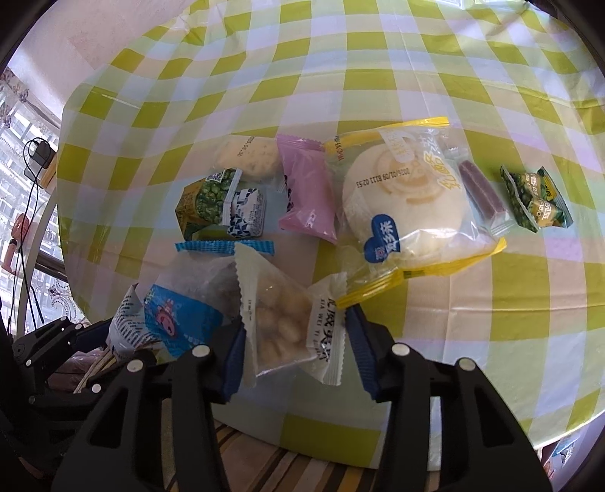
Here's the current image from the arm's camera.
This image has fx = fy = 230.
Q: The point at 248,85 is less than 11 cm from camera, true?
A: no
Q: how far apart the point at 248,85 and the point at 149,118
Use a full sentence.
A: The estimated distance from the point at 149,118 to the point at 248,85 is 17.7 cm.
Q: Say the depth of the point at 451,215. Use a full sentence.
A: Relative to the camera, the point at 451,215 sits at a depth of 9.2 cm.
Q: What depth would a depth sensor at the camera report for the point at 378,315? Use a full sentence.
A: The z-distance from the camera to the point at 378,315 is 12.0 cm.
